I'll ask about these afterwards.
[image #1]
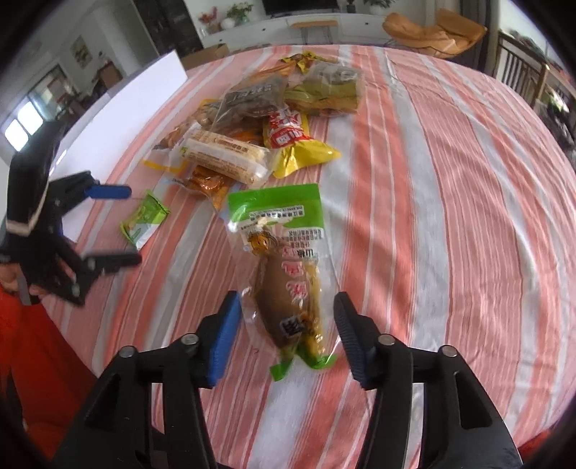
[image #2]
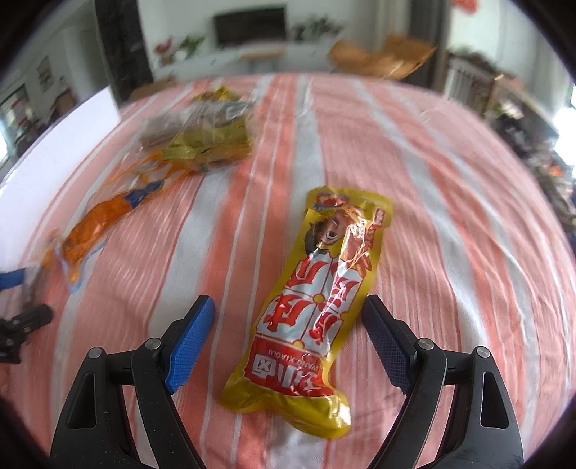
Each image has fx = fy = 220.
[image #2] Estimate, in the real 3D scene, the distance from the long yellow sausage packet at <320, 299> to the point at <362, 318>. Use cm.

3.2 cm

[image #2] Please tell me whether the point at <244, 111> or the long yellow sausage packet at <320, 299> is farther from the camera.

the point at <244, 111>

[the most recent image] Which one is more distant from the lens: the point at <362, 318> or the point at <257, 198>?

the point at <257, 198>

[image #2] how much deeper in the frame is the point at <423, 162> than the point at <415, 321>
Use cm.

8.6 cm

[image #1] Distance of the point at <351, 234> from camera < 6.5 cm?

no

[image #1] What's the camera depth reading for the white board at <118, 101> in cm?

26.8 cm

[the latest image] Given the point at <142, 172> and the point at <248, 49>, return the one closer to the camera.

the point at <142, 172>

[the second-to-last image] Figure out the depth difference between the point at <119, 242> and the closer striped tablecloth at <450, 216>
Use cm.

6.9 cm

